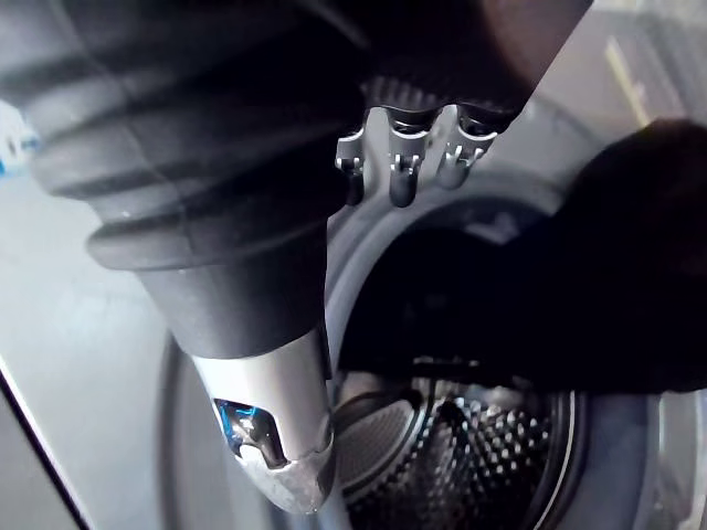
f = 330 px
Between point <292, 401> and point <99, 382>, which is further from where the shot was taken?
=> point <99, 382>
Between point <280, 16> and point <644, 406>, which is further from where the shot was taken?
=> point <644, 406>
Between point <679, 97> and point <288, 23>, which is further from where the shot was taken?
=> point <679, 97>
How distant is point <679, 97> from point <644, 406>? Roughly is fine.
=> 355 mm
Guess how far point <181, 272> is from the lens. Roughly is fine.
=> 54 mm
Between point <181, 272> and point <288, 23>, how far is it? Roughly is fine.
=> 39 mm
